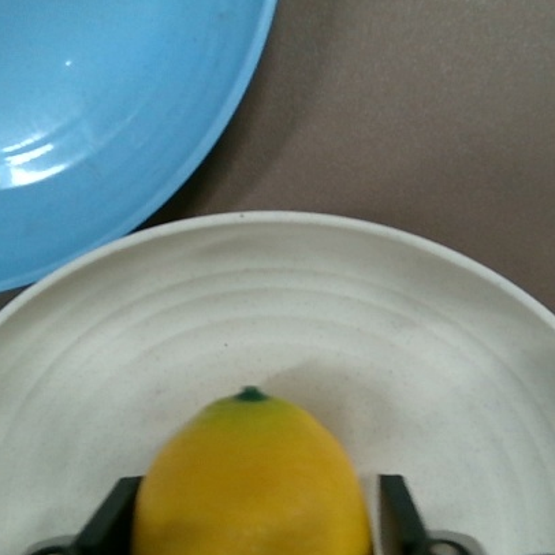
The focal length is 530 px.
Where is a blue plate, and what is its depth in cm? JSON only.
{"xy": [37, 110], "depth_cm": 16.2}
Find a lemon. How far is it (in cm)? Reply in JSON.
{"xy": [253, 520], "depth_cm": 11.2}
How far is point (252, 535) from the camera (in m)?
0.11
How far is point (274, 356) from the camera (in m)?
0.16
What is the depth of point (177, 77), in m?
0.15
